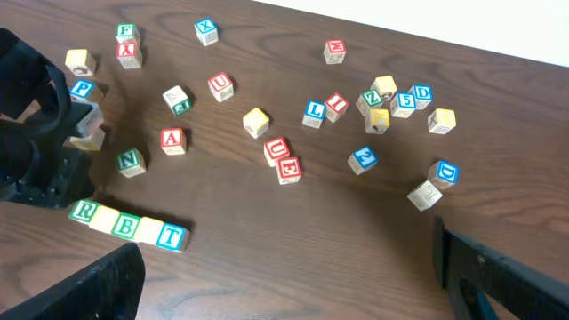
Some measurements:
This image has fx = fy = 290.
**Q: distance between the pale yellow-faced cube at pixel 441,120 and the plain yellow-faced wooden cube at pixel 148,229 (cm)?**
47

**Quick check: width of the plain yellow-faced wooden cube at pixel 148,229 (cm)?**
3

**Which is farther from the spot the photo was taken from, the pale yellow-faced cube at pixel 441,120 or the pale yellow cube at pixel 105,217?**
pale yellow-faced cube

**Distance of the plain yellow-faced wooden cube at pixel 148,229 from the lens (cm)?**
37

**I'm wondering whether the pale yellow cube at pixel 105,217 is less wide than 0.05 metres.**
Yes.

